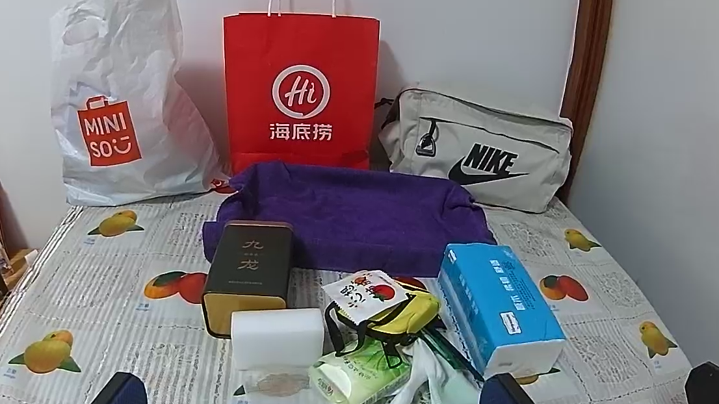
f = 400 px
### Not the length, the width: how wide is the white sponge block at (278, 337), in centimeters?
8.0cm

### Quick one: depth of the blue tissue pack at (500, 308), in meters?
0.355m

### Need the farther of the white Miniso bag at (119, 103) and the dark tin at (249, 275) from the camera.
the white Miniso bag

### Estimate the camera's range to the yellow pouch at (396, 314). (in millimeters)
351mm

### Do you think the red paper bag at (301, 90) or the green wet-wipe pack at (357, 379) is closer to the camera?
the green wet-wipe pack

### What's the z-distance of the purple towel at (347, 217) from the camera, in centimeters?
56.9cm

